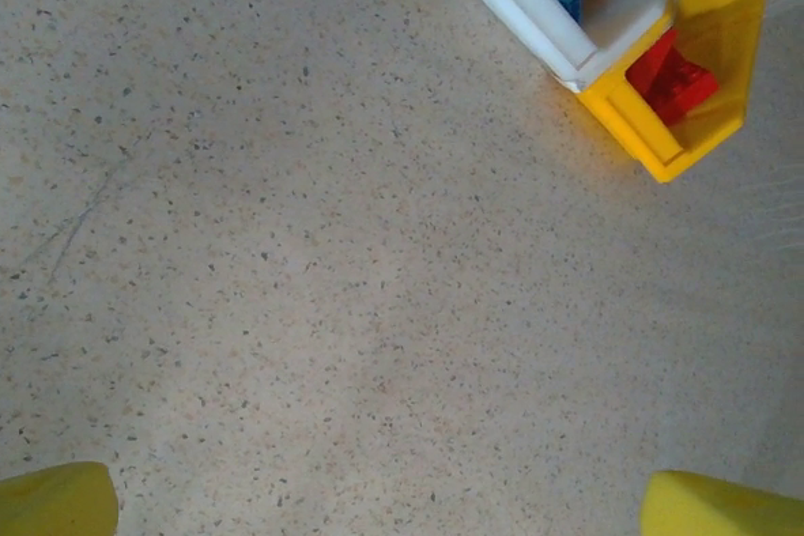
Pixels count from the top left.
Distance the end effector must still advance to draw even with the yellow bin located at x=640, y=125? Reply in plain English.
Looking down the gripper's axis, the fingertips are behind the yellow bin located at x=640, y=125 by 34.9 cm.
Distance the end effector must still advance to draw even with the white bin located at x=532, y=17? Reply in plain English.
Looking down the gripper's axis, the fingertips are behind the white bin located at x=532, y=17 by 31.6 cm.
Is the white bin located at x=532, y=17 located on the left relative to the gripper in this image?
no
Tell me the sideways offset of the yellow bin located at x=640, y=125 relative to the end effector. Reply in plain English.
I need to move sideways to line up with the yellow bin located at x=640, y=125, and the move is 19.7 cm right.
